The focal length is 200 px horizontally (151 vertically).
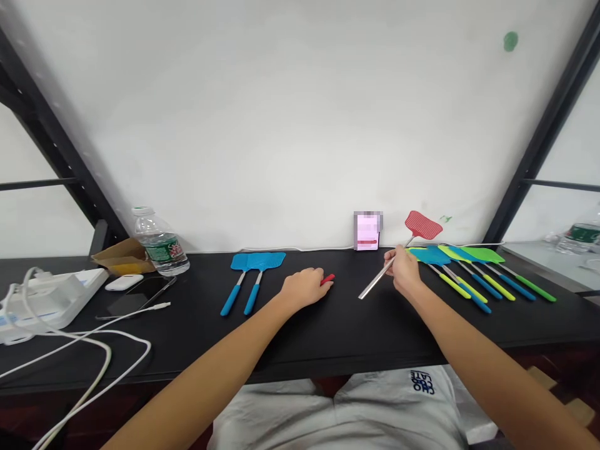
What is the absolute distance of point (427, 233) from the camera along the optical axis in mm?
443

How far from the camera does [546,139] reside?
1.300 feet

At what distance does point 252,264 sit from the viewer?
1.913 ft

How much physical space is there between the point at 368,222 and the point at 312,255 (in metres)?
0.221

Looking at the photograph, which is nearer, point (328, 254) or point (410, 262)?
point (410, 262)

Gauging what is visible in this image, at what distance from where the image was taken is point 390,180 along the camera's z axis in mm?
527

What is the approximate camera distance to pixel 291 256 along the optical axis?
0.623 m

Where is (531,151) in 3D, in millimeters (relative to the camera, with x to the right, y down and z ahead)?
(616, -263, 422)

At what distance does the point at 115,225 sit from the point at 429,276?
0.881 metres

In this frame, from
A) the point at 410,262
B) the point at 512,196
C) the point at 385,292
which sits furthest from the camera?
the point at 512,196

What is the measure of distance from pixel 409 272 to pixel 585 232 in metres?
0.672

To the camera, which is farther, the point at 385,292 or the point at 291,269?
the point at 291,269

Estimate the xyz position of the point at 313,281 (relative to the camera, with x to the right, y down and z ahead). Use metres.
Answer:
(0.028, 0.148, 0.394)

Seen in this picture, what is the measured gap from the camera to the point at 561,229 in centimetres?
55.4

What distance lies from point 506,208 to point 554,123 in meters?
0.297

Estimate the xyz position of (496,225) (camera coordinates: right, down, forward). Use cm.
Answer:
(64.5, 0.3, 54.1)

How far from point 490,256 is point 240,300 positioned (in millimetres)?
706

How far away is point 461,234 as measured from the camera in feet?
1.918

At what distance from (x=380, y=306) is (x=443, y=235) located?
420 millimetres

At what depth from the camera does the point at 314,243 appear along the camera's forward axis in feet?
2.044

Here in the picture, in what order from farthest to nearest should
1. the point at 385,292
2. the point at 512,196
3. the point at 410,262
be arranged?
the point at 512,196 → the point at 385,292 → the point at 410,262

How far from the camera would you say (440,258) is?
51.1 centimetres

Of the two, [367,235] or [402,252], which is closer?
[402,252]
